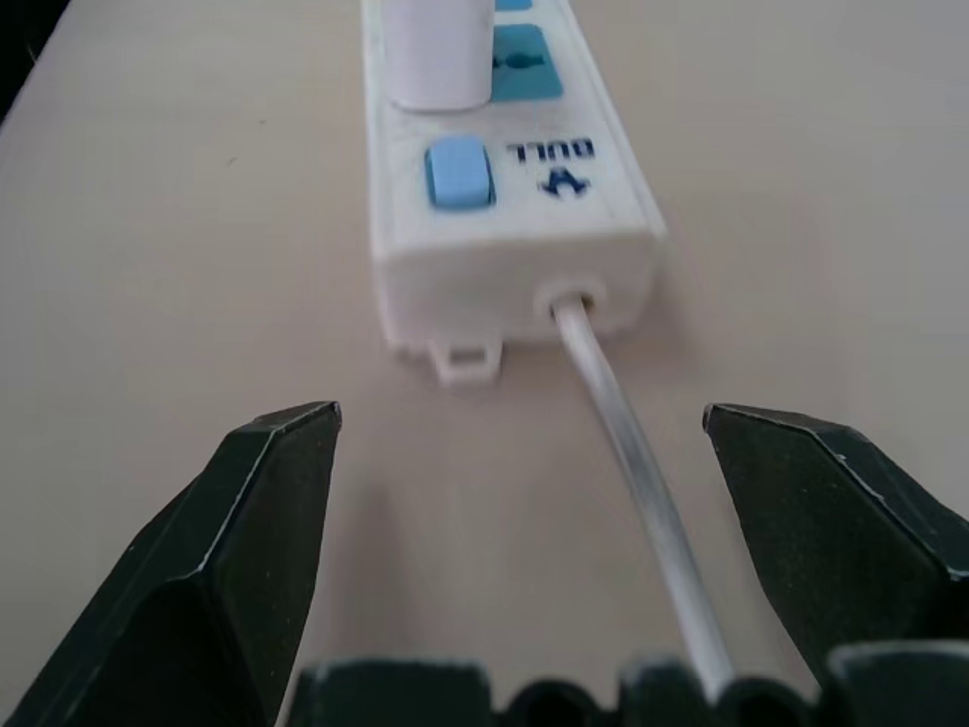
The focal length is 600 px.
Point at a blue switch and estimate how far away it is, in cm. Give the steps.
Pixel: (458, 170)
Endpoints: (427, 179), (490, 168)
Span in pixels = √((490 − 427)² + (179 − 168)²) = 64 px
Real span ≈ 1.3 cm
Distance = focal length × real span / span in pixels = 600 × 1.3 / 64 = 12.2 cm
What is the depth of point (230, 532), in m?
0.062
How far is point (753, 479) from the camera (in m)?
0.088
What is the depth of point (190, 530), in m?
0.062
